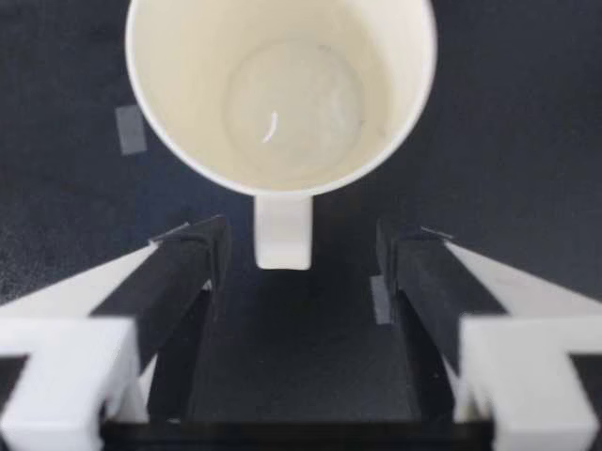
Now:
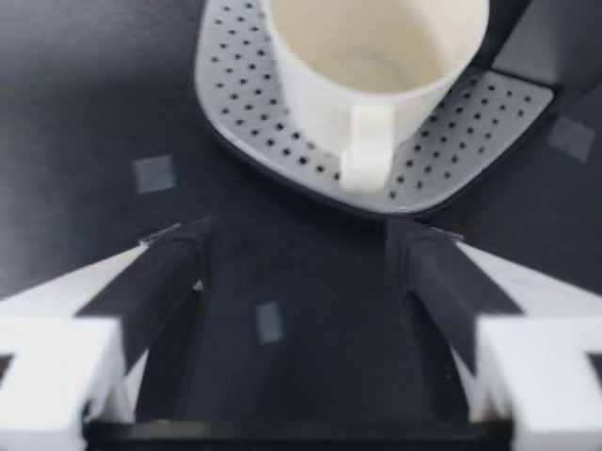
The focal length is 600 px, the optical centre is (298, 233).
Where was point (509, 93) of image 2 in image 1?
out of view
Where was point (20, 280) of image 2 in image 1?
out of view
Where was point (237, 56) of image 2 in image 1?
out of view
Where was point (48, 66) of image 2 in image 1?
out of view
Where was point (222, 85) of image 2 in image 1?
out of view
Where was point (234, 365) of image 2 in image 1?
[90, 180]
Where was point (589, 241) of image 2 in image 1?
[556, 30]
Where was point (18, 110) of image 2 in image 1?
out of view
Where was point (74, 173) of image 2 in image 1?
out of view
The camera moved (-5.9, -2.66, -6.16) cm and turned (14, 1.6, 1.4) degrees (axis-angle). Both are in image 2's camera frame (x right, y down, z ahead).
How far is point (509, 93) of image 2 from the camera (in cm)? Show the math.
Same point in image 1: out of view, so can't triangulate
Depth by eye ≈ 29.9 cm
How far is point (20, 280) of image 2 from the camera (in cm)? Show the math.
Same point in image 1: out of view, so can't triangulate
Depth by eye ≈ 30.6 cm
